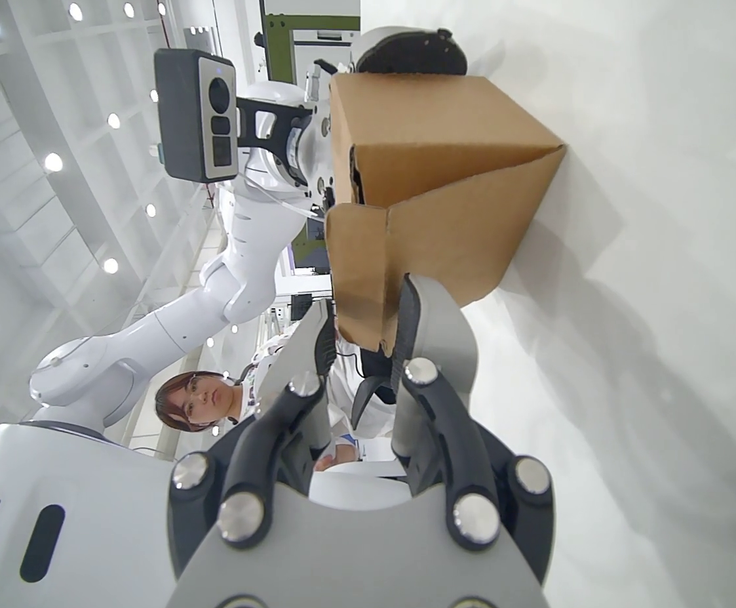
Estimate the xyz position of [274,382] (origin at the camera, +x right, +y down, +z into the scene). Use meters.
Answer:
(-0.026, 0.021, 0.088)

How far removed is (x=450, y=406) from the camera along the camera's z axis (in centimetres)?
7.8

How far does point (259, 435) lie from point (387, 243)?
2.69 inches

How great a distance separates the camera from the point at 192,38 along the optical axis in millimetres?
4941

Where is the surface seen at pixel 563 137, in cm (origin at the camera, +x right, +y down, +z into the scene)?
(7.2, -6.1, 10.7)

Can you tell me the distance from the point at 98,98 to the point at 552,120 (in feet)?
20.059

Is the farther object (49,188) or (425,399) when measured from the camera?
(49,188)

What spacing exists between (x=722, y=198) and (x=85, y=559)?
51.3 centimetres

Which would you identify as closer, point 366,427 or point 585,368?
point 585,368

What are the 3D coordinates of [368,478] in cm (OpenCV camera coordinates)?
(0.0, 27.3, 49.5)

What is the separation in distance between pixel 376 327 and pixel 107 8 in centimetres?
657.7

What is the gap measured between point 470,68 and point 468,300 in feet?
0.424

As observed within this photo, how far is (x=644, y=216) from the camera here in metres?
0.081

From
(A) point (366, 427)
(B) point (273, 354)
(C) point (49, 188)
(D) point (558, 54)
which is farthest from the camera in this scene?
(C) point (49, 188)

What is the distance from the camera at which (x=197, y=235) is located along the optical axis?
612.3cm

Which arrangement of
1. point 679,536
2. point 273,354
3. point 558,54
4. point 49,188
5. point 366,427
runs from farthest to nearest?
1. point 49,188
2. point 273,354
3. point 366,427
4. point 558,54
5. point 679,536

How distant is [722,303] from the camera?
0.064 m

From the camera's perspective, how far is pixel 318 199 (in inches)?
9.12

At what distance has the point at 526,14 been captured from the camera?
11.4cm

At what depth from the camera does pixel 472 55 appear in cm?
16.0

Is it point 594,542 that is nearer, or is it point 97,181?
point 594,542

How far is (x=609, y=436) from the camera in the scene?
0.338ft

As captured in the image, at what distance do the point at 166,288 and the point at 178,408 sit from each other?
545.9 cm
